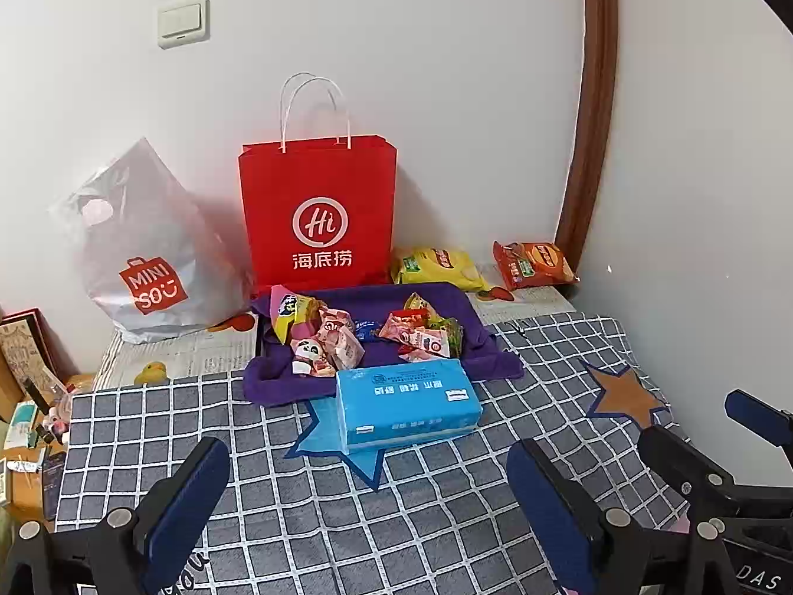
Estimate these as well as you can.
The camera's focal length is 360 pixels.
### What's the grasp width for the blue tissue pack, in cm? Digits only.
9.3

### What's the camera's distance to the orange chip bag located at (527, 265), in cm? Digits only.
69.5

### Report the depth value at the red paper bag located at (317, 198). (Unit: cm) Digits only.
50.2

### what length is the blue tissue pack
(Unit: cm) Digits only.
15.8

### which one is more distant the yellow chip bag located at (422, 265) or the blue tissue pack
yellow chip bag

